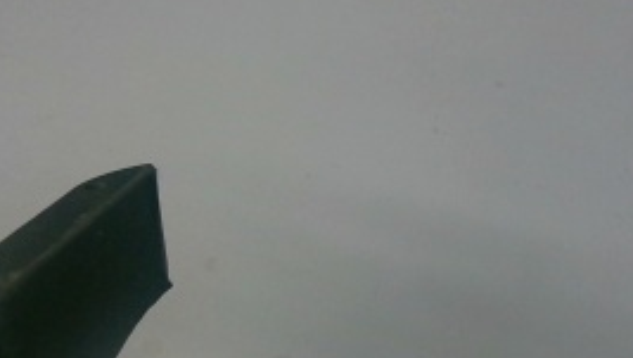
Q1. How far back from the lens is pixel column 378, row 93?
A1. 30.4 cm

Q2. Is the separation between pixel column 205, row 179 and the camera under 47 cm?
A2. yes

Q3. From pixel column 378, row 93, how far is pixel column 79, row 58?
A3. 20.4 cm

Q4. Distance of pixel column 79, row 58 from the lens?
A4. 35.6 cm

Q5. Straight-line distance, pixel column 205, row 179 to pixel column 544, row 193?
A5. 17.9 cm

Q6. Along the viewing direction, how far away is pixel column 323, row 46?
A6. 33.2 cm

